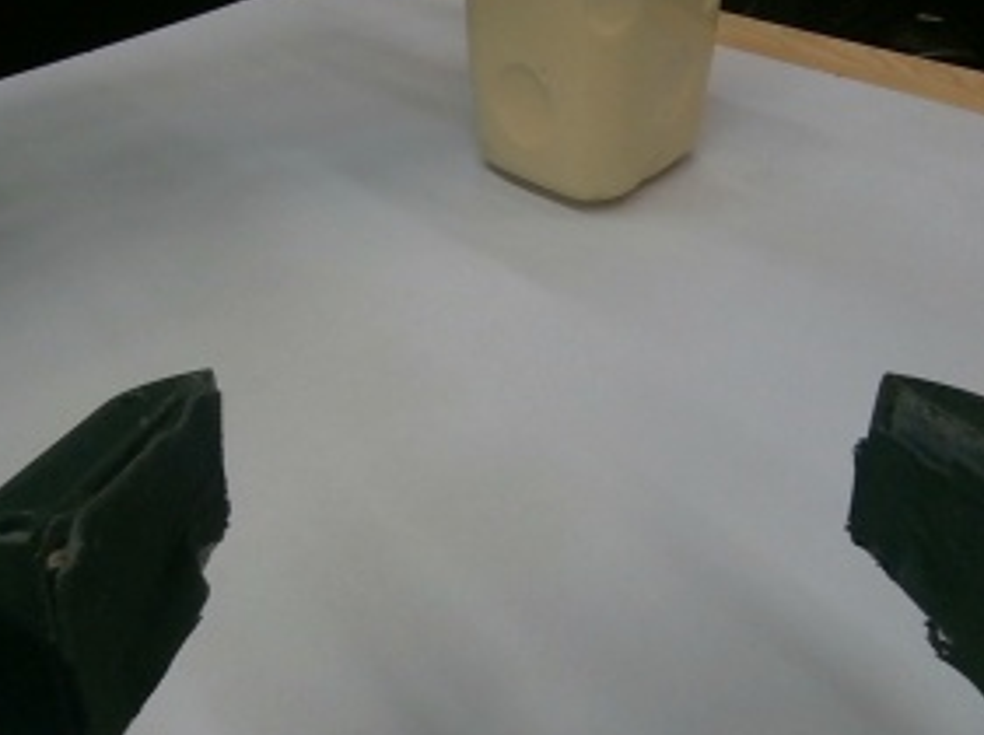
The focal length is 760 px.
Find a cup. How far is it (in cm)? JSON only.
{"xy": [597, 64], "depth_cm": 27.5}
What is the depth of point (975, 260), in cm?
27.8
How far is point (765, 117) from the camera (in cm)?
36.8
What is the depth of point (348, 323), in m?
0.28
